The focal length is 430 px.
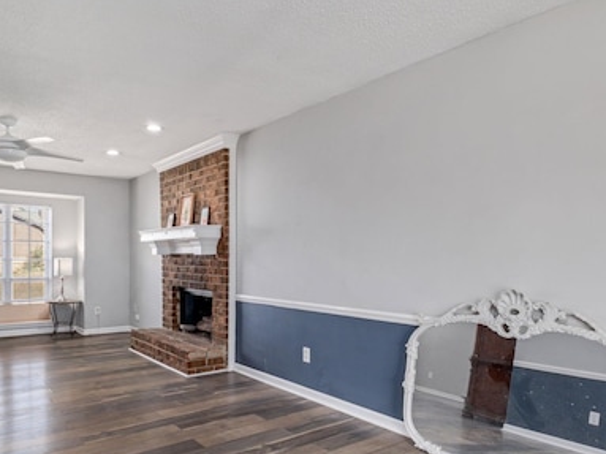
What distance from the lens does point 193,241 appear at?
4.64m

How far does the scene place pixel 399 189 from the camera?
3.32 meters

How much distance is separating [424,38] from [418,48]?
118 millimetres

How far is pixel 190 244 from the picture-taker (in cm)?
476

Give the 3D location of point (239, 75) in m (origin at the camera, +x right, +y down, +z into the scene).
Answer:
(-0.49, -1.09, 3.21)

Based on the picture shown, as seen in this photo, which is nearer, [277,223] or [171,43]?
[171,43]

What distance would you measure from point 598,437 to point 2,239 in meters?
7.31

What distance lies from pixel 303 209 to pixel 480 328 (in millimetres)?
1752

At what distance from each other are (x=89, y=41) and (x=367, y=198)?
2.22 m

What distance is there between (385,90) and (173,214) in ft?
10.3

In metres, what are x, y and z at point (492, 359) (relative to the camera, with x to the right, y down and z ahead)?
(1.10, 0.81, 2.78)

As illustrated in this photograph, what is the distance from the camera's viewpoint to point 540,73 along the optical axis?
2.75m

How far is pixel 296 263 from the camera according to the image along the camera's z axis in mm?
4015

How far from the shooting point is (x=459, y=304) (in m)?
2.95

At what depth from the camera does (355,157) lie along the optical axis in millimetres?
3597

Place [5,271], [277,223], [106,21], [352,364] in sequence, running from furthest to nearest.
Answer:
1. [5,271]
2. [277,223]
3. [352,364]
4. [106,21]

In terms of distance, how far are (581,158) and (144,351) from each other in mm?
4614

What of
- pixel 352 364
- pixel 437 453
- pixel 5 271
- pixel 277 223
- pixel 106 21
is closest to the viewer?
pixel 106 21

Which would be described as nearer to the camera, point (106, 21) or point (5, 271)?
point (106, 21)

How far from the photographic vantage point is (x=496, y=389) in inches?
108

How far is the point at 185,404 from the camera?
11.1 ft

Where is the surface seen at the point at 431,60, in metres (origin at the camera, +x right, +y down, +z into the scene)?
(0.81, -1.10, 3.20)

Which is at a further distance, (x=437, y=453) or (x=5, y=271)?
(x=5, y=271)
